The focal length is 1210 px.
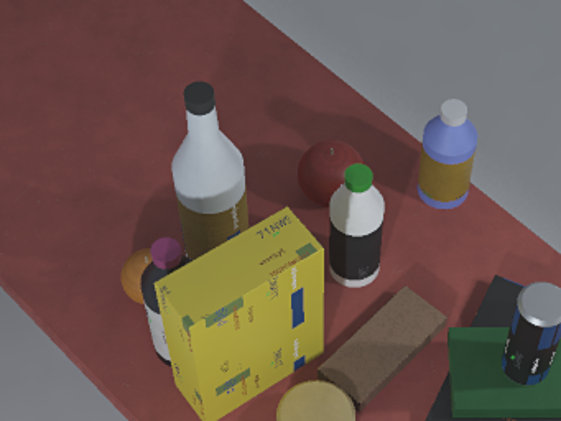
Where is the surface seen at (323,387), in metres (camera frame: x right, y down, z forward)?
(0.046, 0.192, 1.302)

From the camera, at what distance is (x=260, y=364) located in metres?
1.289

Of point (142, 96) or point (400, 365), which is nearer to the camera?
point (400, 365)

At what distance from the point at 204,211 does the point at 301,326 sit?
0.161 m

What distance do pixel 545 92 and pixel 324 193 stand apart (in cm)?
153.8

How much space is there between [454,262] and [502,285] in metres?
0.072

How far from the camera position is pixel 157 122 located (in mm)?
1572

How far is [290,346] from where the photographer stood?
1.302 metres

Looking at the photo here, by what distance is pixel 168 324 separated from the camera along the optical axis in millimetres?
1216

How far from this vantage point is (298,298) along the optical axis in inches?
48.65

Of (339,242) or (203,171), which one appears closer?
(203,171)

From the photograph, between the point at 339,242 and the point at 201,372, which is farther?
the point at 339,242

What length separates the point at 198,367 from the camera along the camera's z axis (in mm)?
1209

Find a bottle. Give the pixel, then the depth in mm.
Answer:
(356, 229), 1321 mm

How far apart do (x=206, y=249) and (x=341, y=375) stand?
0.207 meters

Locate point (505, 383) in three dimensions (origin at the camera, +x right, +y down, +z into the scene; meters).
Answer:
(0.244, 0.188, 1.288)

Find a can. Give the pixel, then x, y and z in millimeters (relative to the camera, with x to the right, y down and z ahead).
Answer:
(535, 333), at (256, 123, 1193)

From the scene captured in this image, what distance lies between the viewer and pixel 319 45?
9.658 ft

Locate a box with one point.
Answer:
(244, 314)

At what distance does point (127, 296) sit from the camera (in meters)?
1.418
